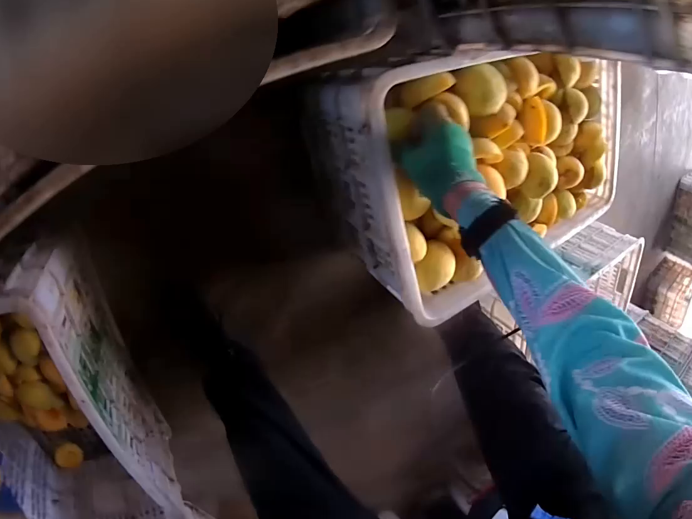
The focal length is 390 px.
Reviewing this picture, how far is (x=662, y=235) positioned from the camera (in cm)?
158.5

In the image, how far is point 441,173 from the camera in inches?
14.36

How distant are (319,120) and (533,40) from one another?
0.346 meters

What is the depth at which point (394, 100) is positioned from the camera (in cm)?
44.5

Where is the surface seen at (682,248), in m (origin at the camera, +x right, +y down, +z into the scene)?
(1.974, -0.074, 1.634)

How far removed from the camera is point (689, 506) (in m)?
0.097

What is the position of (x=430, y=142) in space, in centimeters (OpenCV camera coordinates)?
(8.5, -12.1, 37.8)

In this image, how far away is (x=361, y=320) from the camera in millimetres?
856

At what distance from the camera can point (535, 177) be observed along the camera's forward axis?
0.512 m

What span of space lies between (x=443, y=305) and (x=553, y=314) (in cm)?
30.1

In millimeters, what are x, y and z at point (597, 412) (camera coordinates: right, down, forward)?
(161, 102, 199)

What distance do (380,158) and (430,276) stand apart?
0.196m

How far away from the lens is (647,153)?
131.2 cm

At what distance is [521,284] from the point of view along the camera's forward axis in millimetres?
296

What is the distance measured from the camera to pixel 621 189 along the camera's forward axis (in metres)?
1.390
